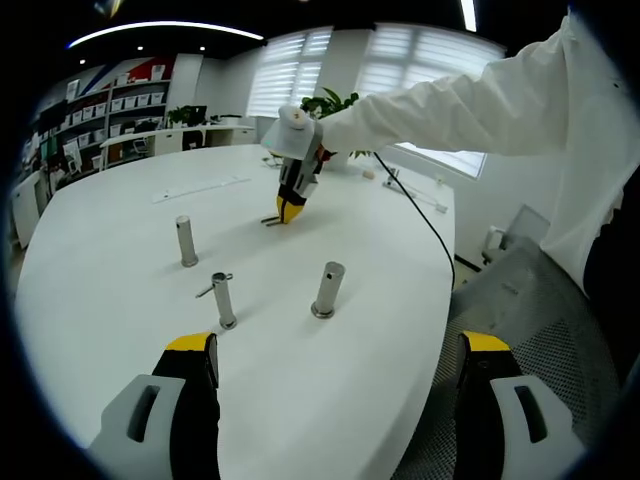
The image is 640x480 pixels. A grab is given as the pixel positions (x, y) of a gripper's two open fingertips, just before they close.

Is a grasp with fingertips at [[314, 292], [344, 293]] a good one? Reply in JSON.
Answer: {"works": true}

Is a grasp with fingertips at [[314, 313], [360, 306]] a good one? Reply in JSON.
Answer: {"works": false, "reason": "misses"}

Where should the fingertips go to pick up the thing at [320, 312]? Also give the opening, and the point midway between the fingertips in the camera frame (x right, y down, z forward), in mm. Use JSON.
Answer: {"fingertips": [[307, 292], [349, 288]], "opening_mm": 48, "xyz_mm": [-4, 48, 215]}

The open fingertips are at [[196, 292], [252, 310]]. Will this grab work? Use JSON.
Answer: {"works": true}

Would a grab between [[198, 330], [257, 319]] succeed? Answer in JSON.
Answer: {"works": false, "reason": "misses"}

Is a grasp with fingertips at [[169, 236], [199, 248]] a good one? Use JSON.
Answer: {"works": true}

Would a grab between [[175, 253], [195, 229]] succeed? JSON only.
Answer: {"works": true}

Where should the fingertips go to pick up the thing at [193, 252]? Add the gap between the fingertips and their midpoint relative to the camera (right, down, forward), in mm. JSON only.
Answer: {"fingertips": [[171, 243], [200, 237]], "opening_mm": 41, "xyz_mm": [-187, -4, 221]}

